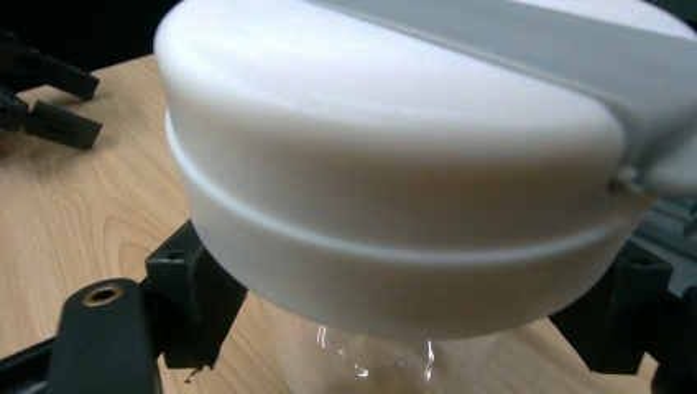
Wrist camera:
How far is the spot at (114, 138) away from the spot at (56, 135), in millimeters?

Approx. 37 mm

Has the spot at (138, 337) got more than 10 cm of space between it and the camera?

No

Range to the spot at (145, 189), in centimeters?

Approx. 23.1 cm

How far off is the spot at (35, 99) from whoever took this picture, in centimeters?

Approx. 32.9 cm

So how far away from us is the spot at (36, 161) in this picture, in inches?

Approx. 10.2 in

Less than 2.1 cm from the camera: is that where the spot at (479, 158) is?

No

